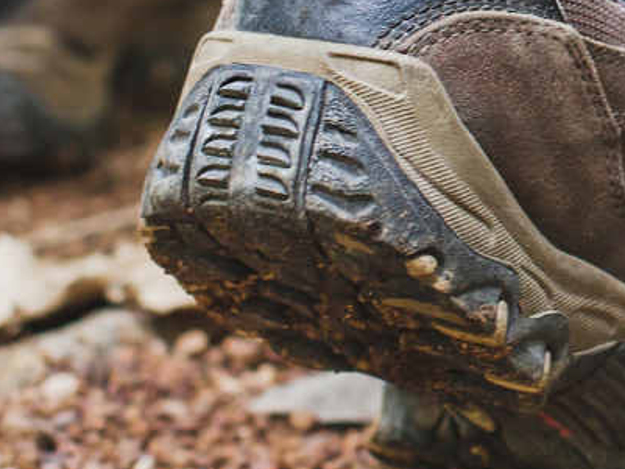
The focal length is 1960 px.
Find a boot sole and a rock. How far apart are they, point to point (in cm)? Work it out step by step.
Boot sole: at (440, 275), depth: about 51.0 cm
Rock: at (324, 398), depth: about 70.7 cm
Offset across the image: about 7.4 cm
Depth offset = 70.7 - 51.0 = 19.7 cm
Straight-line distance = sqrt(offset across the image^2 + depth offset^2) = sqrt(7.4^2 + 19.7^2) = 21.0 cm
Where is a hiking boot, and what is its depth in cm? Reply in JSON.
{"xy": [504, 167], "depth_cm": 53.4}
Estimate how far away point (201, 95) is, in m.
0.524
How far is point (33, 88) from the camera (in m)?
0.899
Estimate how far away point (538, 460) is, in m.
0.587
